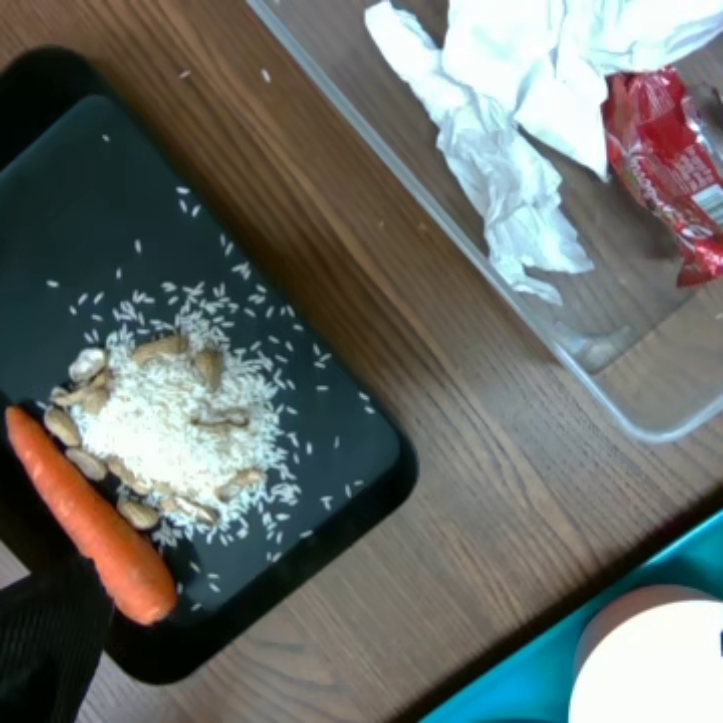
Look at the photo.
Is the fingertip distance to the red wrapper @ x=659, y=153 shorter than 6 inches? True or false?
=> False
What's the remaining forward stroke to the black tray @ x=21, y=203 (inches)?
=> 10.3
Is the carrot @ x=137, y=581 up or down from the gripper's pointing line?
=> down
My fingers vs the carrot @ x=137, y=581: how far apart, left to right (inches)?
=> 5.6 to the left
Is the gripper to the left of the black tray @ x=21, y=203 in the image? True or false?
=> False
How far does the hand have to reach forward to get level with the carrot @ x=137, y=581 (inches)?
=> 6.8
